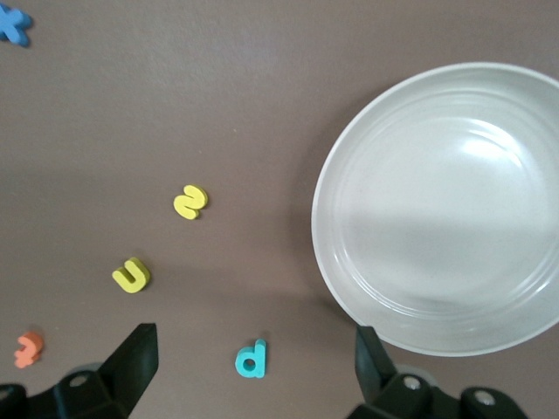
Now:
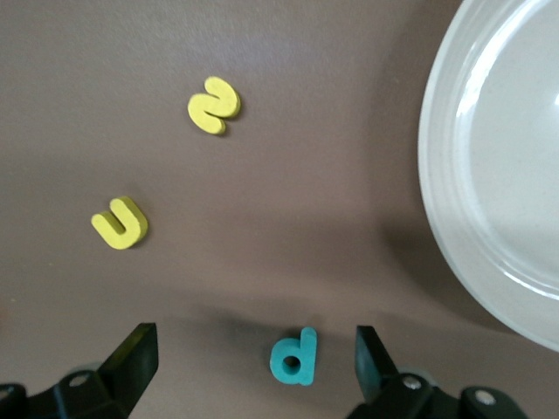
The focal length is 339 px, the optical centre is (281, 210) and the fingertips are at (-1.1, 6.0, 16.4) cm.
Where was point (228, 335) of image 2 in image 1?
[207, 346]
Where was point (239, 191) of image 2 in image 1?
[210, 253]
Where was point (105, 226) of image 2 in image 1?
[121, 278]
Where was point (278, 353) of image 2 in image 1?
[240, 357]
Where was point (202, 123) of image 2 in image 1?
[183, 213]
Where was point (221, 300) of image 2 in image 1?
[201, 324]
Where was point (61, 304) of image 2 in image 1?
[91, 330]
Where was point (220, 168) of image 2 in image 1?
[196, 239]
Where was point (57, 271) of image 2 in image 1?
[88, 308]
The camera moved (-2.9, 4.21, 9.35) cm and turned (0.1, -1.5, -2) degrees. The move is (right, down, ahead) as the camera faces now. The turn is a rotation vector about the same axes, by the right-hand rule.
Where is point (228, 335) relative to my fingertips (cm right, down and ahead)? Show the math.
In image 1: (207, 346)
Lens distortion: small, but there's too little parallax to triangulate reliably
Depth by eye ≈ 19.3 cm
Right of the camera = (x - centre x) * depth / focal length = (228 - 281) * 19.3 / 339 = -3.0 cm
Down from the camera = (y - centre y) * depth / focal length = (335 - 210) * 19.3 / 339 = 7.1 cm
From the fingertips = (right, down, depth) - fingertips = (-3.0, 7.1, 19.3) - (-1.1, 6.0, 16.4) = (-1.9, 1.1, 2.9) cm
Is that point where the fingertips would close? no
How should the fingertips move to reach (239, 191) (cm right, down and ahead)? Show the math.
In image 1: (210, 253)
Lens distortion: small
Corrected for the turn = (210, 253) rotated by (-0.1, 1.5, 2) degrees = (218, 251)
Shift in y = 251 - 191 = 60 px
Pixels from centre = 251 - 210 = 41 px
Depth = (focal length * move down - pixels from centre * move ahead) / shift = (339 * 4.21 - 41 * 9.35) / 60 = (1427.19 - 383.35) / 60 = 1043.84 / 60 = 17.4 cm
Right of the camera = (x - centre x) * depth / focal length = (239 - 281) * 17.4 / 339 = -2.2 cm
Down from the camera = (y - centre y) * depth / focal length = (191 - 210) * 17.4 / 339 = -1.0 cm
From the fingertips = (right, down, depth) - fingertips = (-2.2, -1.0, 17.4) - (-1.1, 6.0, 16.4) = (-1.1, -7.0, 1.0) cm
Is that point where the fingertips would close? no
